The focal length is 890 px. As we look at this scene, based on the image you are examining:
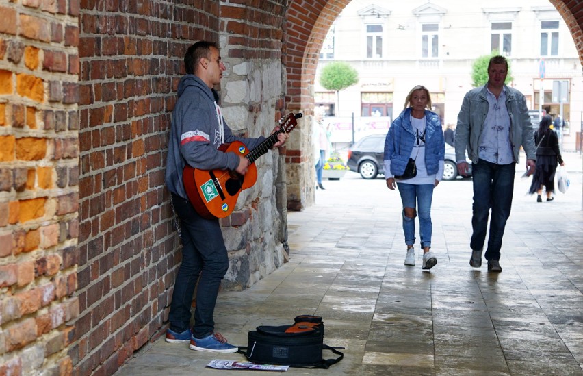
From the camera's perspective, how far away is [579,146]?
3625cm

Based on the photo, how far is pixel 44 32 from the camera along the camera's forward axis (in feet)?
9.02

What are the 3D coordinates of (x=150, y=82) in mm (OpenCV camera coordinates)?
(-761, -570, 4840)

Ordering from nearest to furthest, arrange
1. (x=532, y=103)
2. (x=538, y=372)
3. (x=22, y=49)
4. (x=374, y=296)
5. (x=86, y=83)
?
(x=22, y=49) < (x=86, y=83) < (x=538, y=372) < (x=374, y=296) < (x=532, y=103)

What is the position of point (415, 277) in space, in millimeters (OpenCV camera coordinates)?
(1026, 739, 7426)

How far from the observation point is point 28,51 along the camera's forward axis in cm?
266

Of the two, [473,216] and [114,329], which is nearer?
[114,329]

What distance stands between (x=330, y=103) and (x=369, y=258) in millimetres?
35488

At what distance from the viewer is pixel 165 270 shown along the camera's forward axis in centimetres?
521

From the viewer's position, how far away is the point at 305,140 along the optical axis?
43.9 ft

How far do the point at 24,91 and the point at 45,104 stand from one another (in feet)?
0.43

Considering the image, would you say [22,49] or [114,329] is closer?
[22,49]

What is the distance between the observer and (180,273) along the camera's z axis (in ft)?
16.6

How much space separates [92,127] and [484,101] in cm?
441

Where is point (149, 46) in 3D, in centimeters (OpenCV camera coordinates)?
(-76, -76, 478)

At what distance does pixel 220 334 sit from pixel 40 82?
2.63m

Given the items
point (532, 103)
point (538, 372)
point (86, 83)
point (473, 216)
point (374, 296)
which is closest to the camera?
point (86, 83)

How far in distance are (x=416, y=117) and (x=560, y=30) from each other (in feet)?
115

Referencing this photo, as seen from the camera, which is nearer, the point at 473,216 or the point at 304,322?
the point at 304,322

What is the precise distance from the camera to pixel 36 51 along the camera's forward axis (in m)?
2.71

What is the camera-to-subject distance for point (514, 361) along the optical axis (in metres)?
4.74

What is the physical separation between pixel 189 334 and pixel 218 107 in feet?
4.26

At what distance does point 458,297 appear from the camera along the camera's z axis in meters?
6.53
